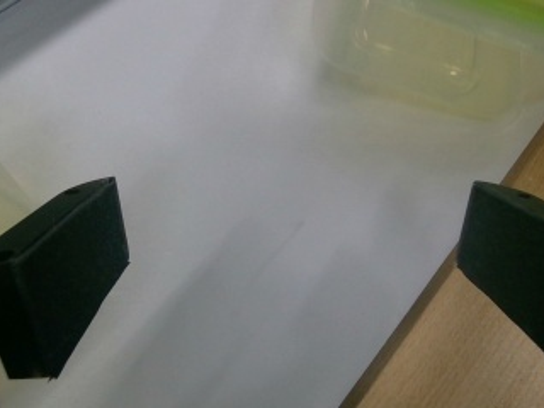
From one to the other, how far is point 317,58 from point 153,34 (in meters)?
0.082

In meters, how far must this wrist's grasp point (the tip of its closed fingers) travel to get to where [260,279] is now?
0.025

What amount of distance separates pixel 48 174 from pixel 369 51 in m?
0.148

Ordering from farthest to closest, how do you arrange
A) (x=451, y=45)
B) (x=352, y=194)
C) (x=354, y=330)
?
(x=451, y=45) > (x=352, y=194) > (x=354, y=330)

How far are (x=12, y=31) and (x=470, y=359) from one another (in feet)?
0.831

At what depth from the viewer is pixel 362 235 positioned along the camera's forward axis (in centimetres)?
12.9

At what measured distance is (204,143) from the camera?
15.0 centimetres

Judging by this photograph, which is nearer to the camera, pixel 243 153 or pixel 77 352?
pixel 77 352

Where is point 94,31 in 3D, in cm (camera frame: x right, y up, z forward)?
(-9.0, 8.8, 18.3)

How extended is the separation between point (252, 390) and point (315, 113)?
106mm

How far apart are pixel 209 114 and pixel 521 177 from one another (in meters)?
0.130

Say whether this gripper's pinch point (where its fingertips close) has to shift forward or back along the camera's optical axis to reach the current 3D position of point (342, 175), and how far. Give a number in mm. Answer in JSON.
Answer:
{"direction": "forward", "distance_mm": 28}

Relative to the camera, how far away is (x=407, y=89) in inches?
6.19

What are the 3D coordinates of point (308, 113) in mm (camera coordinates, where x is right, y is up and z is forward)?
(15, 38, 154)

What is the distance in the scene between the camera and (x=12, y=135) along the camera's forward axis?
0.157 meters

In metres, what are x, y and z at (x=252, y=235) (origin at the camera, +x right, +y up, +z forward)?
(-0.007, -0.011, 0.131)

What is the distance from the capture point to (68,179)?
0.476 ft

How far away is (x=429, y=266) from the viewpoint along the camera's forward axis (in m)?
0.123

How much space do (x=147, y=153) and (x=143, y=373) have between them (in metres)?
0.082

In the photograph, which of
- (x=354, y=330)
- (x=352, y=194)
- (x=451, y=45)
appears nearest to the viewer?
(x=354, y=330)

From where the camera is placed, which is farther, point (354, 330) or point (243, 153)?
point (243, 153)

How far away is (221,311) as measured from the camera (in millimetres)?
119

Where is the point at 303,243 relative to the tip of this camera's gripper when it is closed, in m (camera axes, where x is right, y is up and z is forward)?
(0.002, -0.007, 0.016)

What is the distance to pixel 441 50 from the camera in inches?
6.52

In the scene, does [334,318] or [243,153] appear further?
[243,153]

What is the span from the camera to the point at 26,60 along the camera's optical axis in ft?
0.582

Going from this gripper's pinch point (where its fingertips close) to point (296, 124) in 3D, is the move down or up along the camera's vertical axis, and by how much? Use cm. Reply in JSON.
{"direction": "up", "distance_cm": 3.9}
